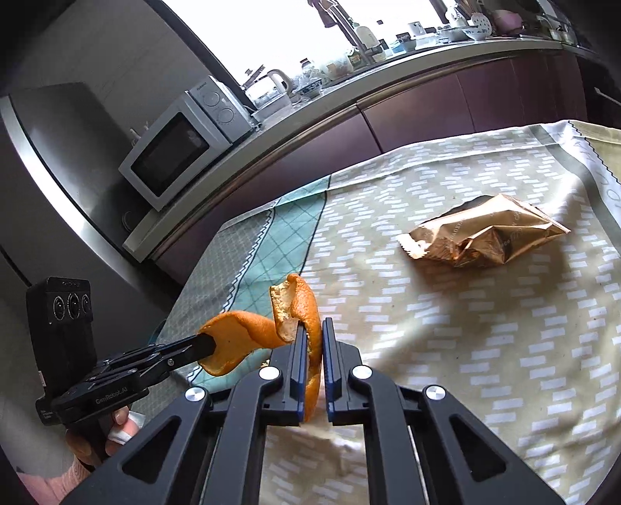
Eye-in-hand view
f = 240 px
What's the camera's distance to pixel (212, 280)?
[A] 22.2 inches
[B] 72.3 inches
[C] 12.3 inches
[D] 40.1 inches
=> [C]
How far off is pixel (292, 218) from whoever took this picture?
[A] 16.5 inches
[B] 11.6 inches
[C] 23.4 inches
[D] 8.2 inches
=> [B]
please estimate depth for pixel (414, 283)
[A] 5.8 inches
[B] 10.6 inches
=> [A]
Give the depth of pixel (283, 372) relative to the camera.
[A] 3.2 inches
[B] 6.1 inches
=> [A]
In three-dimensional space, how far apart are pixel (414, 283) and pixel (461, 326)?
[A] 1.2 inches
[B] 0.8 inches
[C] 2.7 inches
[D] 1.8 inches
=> [D]
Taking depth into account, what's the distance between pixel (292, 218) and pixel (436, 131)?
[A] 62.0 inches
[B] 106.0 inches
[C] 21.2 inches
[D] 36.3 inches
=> [C]
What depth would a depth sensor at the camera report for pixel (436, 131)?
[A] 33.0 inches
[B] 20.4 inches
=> [B]
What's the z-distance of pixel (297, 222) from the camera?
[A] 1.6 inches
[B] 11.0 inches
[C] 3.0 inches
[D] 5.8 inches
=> [B]
